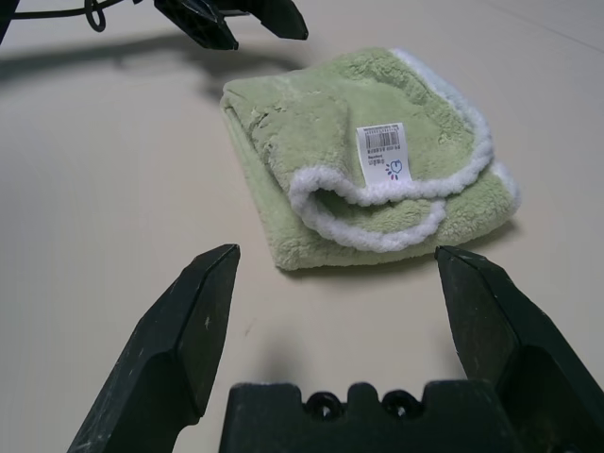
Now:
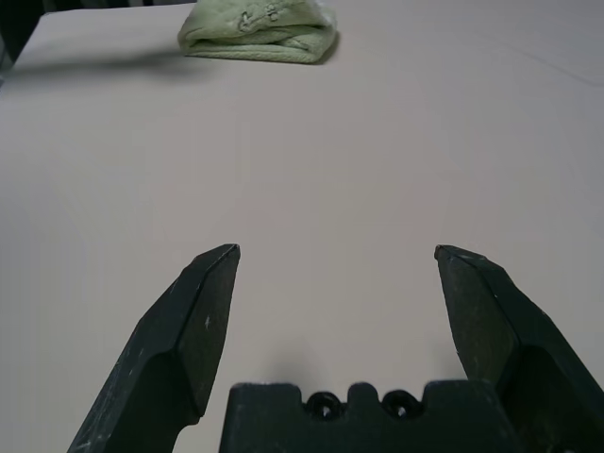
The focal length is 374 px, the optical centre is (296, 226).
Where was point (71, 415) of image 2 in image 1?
[123, 317]
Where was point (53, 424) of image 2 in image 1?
[109, 323]
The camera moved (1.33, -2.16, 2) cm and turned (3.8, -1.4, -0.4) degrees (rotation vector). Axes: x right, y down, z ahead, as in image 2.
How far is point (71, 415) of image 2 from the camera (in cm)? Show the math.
Same point in image 1: (123, 317)
Lens distortion: small
With the camera's turn undone = (123, 317) rotated by (-3.8, 1.4, 0.4) degrees = (130, 341)
Shift in y = 341 - 415 = -74 px
Pixels from centre = 341 - 226 = 115 px
Depth = (focal length * move down - pixels from centre * move ahead) / shift = (374 * (-2.16) - 115 * 2) / (-74) = (-807.84 - 230) / (-74) = -1037.84 / (-74) = 14.0 cm
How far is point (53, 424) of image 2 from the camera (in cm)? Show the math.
Same point in image 1: (109, 323)
Lens distortion: small
With the camera's turn undone = (109, 323) rotated by (-3.8, 1.4, 0.4) degrees = (116, 347)
Shift in y = 347 - 424 = -77 px
Pixels from centre = 347 - 226 = 121 px
Depth = (focal length * move down - pixels from centre * move ahead) / shift = (374 * (-2.16) - 121 * 2) / (-77) = (-807.84 - 242) / (-77) = -1049.84 / (-77) = 13.6 cm
